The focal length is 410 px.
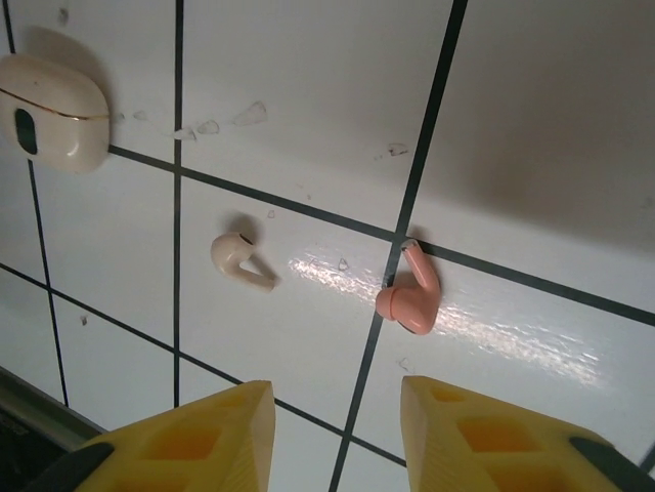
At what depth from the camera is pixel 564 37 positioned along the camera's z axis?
106mm

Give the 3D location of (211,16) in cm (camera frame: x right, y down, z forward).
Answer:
(-4.2, -8.4, 14.4)

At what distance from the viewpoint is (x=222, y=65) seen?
0.149 metres

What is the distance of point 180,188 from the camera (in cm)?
17.6

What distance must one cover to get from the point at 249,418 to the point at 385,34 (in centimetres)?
11.3

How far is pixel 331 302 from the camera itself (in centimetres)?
16.4

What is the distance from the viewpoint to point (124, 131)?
0.587 feet

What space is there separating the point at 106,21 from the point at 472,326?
186 mm

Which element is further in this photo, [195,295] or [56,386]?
[56,386]

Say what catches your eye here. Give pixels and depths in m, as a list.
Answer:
- earbud [412,299]: 0.139 m

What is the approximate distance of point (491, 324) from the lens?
140 mm

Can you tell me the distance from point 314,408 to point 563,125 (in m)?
0.151

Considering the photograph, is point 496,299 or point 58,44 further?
point 58,44

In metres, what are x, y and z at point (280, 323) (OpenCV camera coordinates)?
(-0.020, 0.032, 0.179)

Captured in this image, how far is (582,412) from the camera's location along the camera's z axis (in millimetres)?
137

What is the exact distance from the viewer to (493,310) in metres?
0.138

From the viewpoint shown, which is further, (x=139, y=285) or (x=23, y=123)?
(x=139, y=285)

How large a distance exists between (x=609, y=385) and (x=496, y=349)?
0.036 m
